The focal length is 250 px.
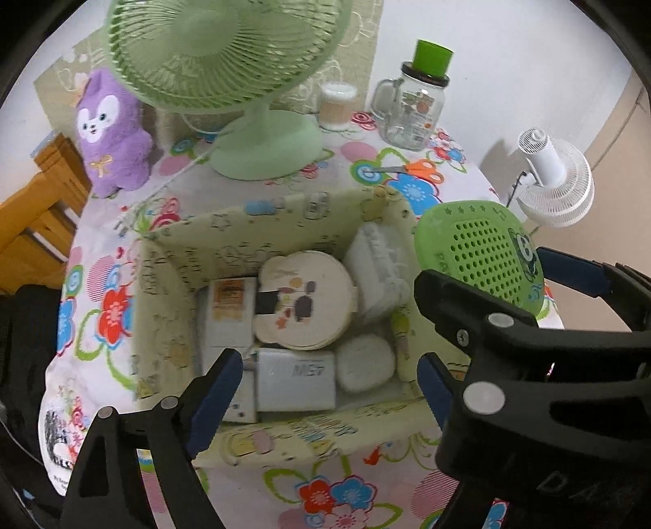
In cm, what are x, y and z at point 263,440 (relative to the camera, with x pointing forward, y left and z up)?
(11.8, 3.6, -8.8)

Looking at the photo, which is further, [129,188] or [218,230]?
[129,188]

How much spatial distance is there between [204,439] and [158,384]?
86 millimetres

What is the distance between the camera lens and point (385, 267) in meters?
0.160

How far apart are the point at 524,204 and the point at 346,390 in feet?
2.307

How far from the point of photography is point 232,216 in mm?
154

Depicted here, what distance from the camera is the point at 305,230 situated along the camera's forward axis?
0.591 ft

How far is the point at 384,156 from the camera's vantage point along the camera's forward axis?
0.337 meters

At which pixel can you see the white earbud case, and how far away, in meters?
[365, 363], 0.206 meters

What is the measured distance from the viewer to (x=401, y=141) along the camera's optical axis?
33.9cm

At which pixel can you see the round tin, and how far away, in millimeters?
(305, 299), 176 millimeters

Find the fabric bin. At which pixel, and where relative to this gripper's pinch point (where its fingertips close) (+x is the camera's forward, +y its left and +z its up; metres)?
[284,215], offset (0.033, 0.029, 0.081)

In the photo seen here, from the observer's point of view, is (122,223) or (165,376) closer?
(165,376)

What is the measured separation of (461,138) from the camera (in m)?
0.512

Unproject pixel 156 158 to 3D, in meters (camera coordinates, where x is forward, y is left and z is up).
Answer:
(0.317, 0.297, 0.218)

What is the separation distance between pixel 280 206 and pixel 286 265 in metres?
0.047

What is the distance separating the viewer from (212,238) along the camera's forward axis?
16.1 centimetres

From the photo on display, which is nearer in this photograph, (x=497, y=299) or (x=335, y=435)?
(x=497, y=299)

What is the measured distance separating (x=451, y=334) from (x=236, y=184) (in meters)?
0.310

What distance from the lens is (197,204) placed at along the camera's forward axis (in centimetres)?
27.5
